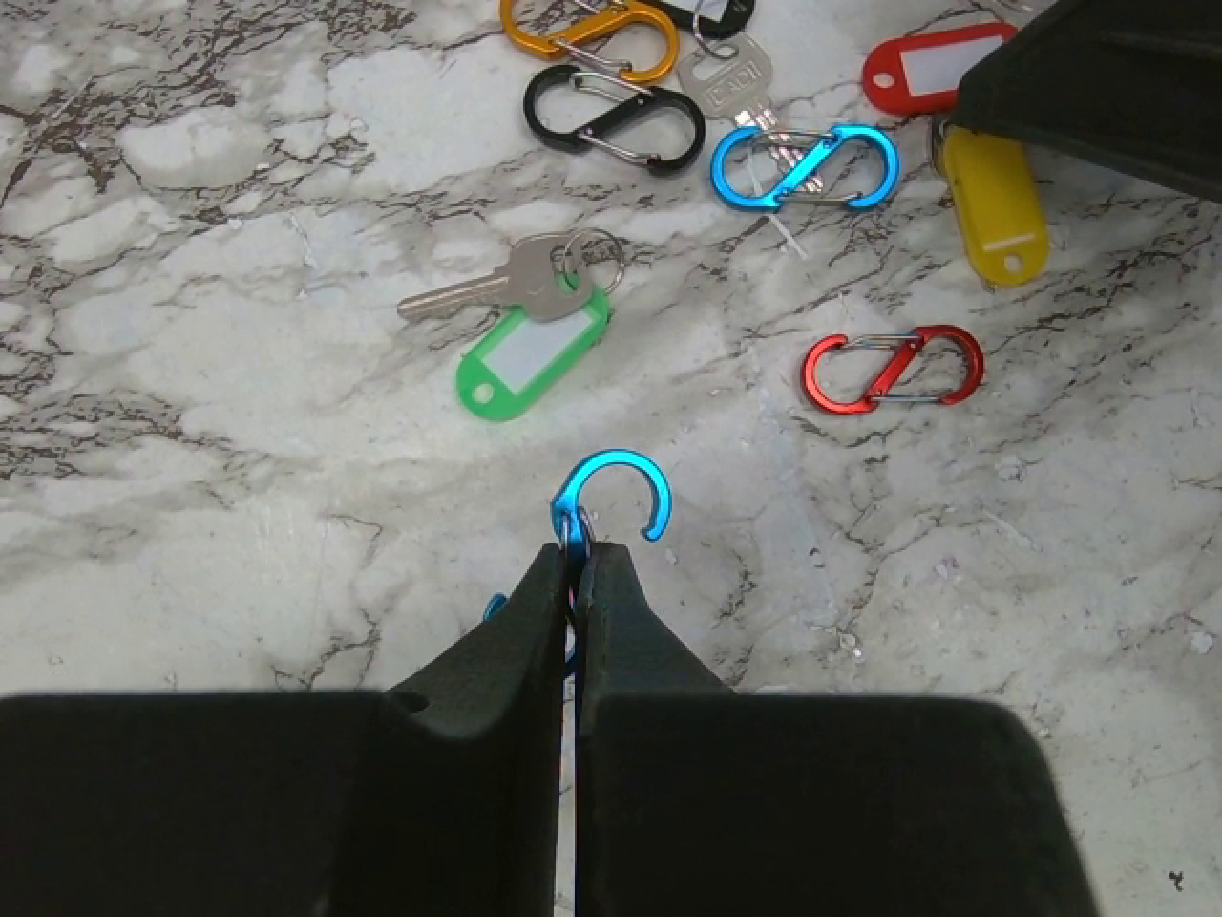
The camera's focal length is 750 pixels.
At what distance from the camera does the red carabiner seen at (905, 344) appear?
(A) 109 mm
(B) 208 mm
B
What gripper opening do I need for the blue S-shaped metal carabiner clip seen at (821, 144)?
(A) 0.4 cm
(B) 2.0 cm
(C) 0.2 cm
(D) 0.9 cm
B
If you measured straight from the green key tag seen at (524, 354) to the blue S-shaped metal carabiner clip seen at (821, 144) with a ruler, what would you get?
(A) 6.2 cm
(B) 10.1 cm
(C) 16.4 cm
B
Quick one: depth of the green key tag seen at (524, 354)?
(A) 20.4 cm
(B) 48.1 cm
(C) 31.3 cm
A
